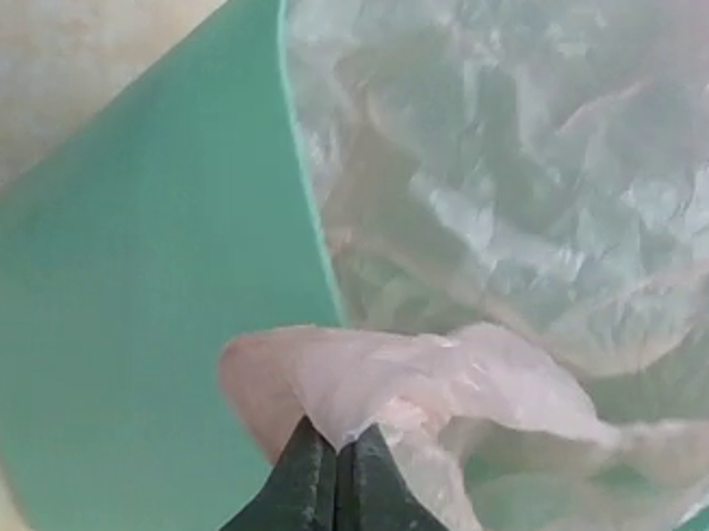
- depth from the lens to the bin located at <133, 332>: 0.286 m
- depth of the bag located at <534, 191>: 0.266 m
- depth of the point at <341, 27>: 0.264 m
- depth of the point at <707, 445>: 0.232 m
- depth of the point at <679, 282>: 0.258 m
